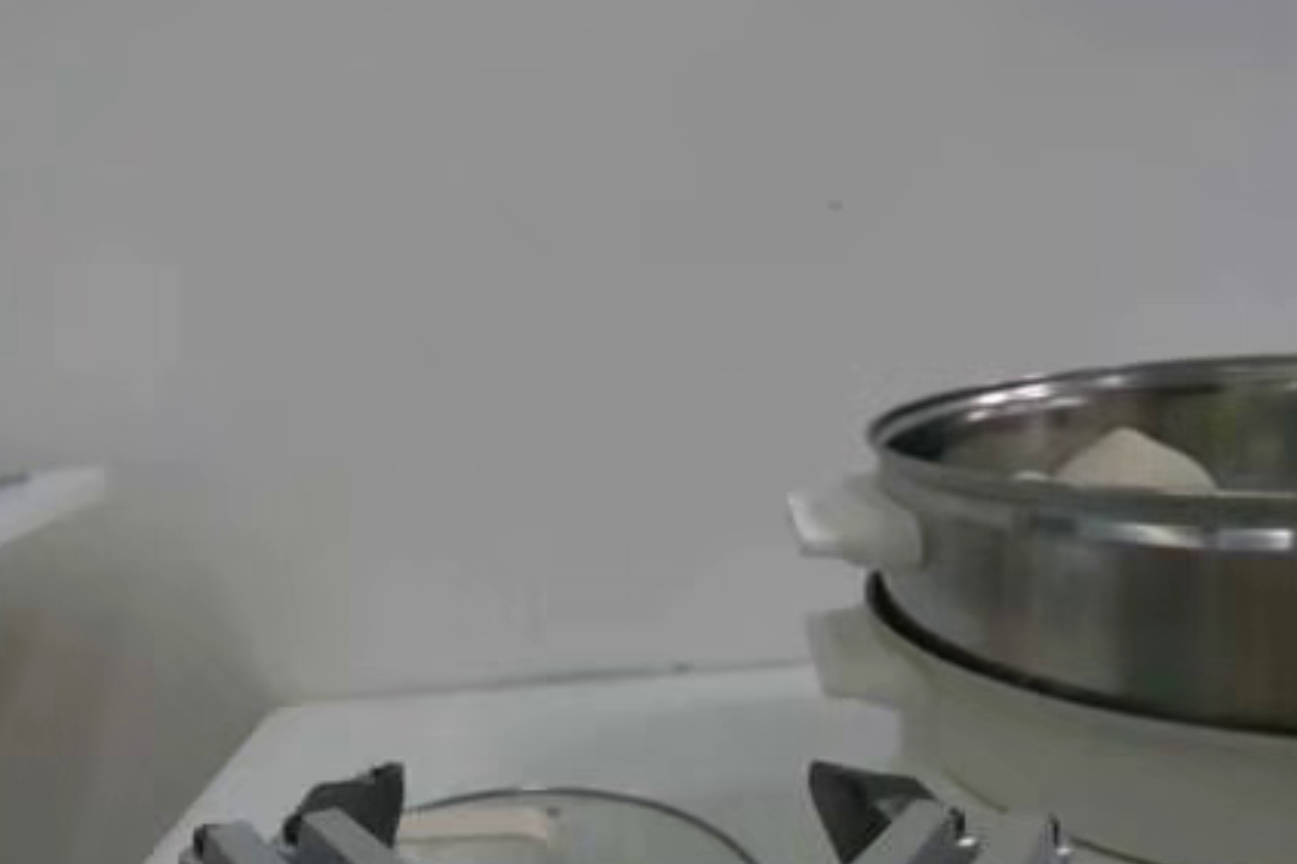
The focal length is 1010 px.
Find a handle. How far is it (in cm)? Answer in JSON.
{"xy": [859, 530], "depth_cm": 38.7}
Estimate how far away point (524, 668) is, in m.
0.768
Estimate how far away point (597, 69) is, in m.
0.652
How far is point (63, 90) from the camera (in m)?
0.675
